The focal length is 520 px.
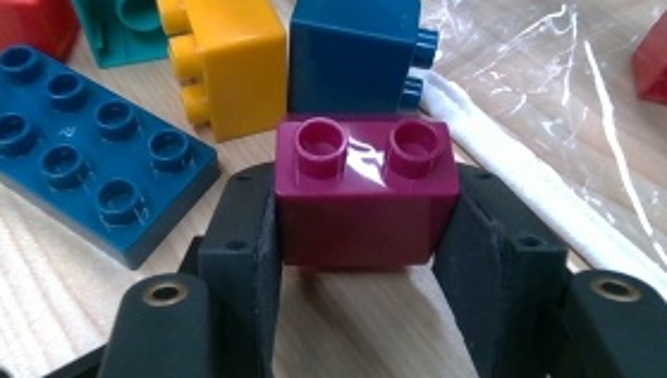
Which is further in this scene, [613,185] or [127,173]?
[613,185]

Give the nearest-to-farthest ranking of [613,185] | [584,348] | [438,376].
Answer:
[584,348] < [438,376] < [613,185]

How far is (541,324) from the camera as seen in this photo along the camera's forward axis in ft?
0.242

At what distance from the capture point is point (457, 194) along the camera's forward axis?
84mm

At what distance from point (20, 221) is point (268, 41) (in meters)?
0.070

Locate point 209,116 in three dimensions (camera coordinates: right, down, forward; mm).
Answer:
(-31, -18, 128)

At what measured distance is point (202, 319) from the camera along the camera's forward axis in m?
0.062

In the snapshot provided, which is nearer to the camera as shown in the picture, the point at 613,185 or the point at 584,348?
the point at 584,348

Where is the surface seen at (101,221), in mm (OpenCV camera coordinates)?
(-49, 7, 108)

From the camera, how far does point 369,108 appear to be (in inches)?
5.23

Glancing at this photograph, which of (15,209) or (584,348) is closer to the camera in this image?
(584,348)

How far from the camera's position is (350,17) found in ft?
0.385

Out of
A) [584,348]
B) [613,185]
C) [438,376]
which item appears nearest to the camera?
[584,348]

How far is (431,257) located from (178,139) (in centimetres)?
6.2

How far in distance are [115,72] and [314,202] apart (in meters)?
0.091

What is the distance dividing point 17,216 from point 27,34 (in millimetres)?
50

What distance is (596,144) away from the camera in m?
0.144

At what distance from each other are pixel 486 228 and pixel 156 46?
0.362ft

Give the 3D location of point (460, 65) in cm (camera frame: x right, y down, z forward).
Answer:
(3.8, -3.7, 15.7)

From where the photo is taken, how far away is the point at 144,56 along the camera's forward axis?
14.5cm

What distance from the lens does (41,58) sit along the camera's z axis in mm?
128

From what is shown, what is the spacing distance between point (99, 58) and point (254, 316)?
0.103 meters

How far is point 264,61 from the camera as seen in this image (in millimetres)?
117
